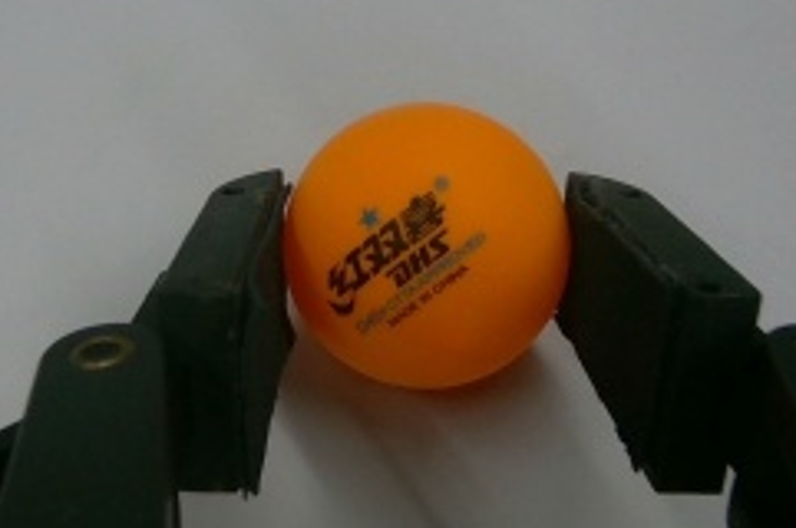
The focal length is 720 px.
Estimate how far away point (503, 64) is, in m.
0.142
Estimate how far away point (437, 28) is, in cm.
14.5
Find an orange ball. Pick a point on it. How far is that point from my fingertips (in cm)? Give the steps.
Where the fingertips would meet: pixel (422, 229), depth ≈ 11.2 cm
Orange ball: pixel (427, 239), depth ≈ 7.2 cm
Forward = object depth - fingertip depth = 7.2 - 11.2 = -4.0 cm
Right of the fingertips ≈ -0.3 cm
Down from the fingertips ≈ -0.1 cm
Distance = √(forward² + right² + down²) = √((-4.0)² + (-0.3)² + (-0.1)²) = 4.0 cm
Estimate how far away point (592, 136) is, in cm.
13.6
